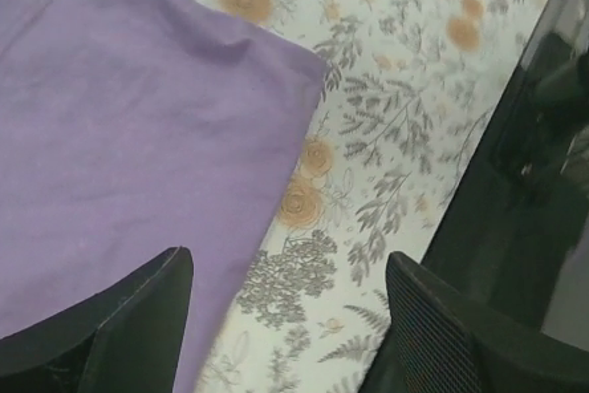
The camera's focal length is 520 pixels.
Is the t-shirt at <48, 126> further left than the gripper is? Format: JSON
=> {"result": true}
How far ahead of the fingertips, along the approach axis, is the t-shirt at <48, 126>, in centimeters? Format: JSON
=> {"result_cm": 16.5}
